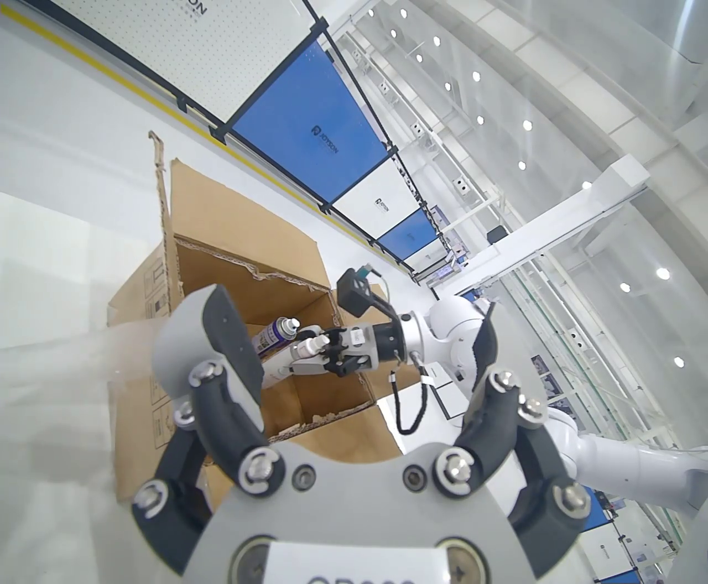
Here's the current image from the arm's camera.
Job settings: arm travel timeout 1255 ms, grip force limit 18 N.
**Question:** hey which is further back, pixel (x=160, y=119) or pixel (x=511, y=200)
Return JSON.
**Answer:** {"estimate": "pixel (x=511, y=200)"}

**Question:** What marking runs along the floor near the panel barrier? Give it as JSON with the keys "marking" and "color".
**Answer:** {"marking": "line", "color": "yellow"}

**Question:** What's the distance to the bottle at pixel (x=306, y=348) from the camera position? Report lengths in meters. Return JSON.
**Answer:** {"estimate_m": 0.37}

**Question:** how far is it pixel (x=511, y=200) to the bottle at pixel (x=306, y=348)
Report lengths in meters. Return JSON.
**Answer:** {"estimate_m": 6.90}

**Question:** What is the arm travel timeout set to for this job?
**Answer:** The arm travel timeout is set to 1255 ms.

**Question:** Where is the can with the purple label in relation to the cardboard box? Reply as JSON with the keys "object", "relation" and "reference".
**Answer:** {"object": "can with purple label", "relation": "in", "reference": "cardboard box"}

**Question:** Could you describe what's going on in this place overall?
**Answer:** A gripper's two dark fingers frame the view of an open cardboard box on a pale floor, with a white robot arm reaching into it near a couple of bottle- or can-like containers. Behind it, blue and white panels form a barrier along a yellow floor line. The space is a large, bright hall with many round ceiling lights.

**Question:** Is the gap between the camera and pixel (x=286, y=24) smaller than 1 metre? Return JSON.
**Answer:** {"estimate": false}

